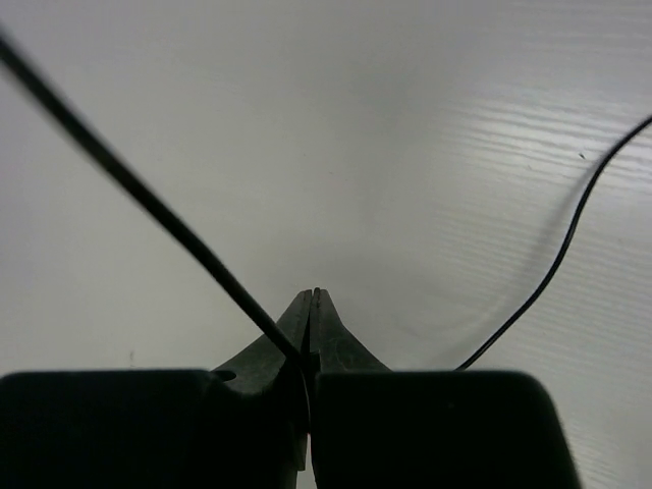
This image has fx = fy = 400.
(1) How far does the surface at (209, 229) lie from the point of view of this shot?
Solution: 23.9 cm
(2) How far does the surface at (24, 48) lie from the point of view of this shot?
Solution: 27.8 cm
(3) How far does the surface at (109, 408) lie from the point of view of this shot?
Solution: 3.2 cm
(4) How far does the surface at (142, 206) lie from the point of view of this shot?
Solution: 25.4 cm
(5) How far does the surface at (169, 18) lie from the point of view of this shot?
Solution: 24.1 cm
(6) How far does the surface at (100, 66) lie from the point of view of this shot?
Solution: 25.9 cm
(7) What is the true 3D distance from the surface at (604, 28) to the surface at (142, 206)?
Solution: 26.0 cm
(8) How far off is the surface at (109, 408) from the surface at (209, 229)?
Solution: 21.5 cm
